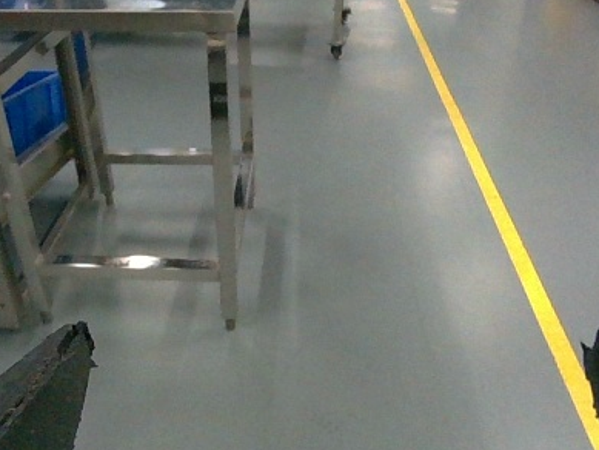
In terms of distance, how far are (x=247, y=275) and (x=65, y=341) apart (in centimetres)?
164.9

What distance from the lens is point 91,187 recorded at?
1.99 metres

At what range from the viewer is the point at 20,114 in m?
1.70

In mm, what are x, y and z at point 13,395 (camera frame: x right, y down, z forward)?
(-37, 22, 79)

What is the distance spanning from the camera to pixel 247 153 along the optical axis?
190.2 centimetres

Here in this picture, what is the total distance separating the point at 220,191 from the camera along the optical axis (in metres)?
1.30

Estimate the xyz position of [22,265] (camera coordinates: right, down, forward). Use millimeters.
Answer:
(-653, 96, 1434)

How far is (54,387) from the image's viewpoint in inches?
3.33

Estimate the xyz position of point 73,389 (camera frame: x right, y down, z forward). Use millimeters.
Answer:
(-34, 25, 92)

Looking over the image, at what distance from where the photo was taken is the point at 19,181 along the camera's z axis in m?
1.32

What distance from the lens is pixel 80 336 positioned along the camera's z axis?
0.10m

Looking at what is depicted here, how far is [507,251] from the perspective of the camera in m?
1.86

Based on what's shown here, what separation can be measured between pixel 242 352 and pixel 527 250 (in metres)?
0.93

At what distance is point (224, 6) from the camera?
1.12 metres
